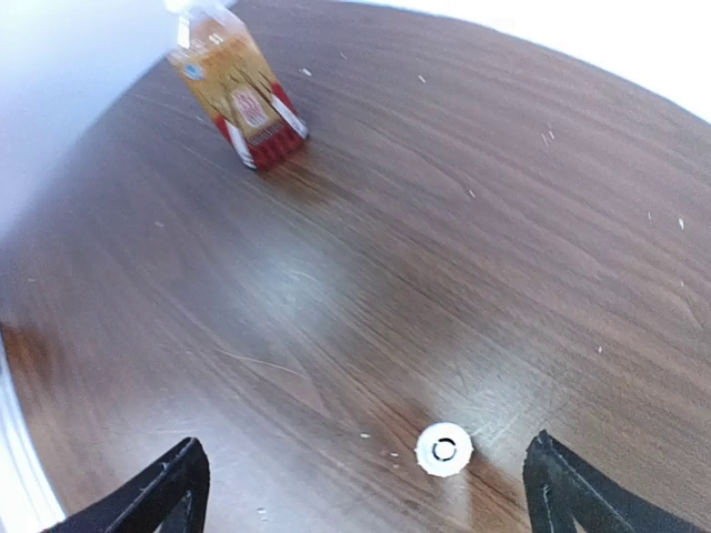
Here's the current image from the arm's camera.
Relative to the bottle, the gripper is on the right.
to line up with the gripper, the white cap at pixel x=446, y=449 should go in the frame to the left.
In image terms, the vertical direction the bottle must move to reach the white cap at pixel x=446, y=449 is down.
